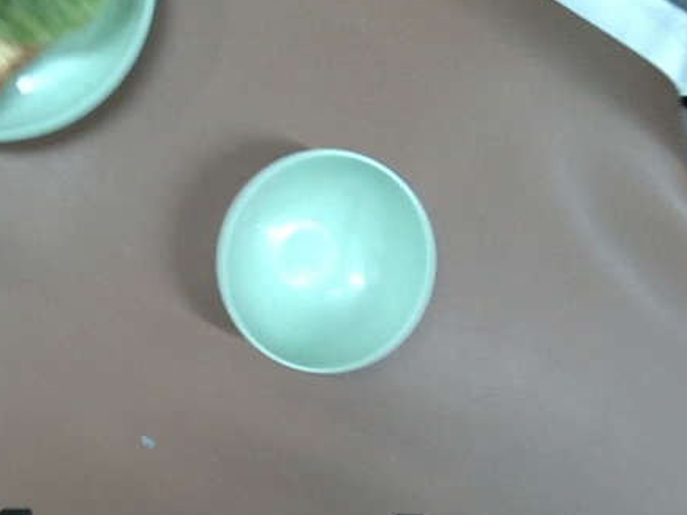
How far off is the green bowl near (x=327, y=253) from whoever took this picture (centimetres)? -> approx. 41.3 centimetres
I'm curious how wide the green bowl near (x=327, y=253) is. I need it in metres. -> approx. 0.135 metres
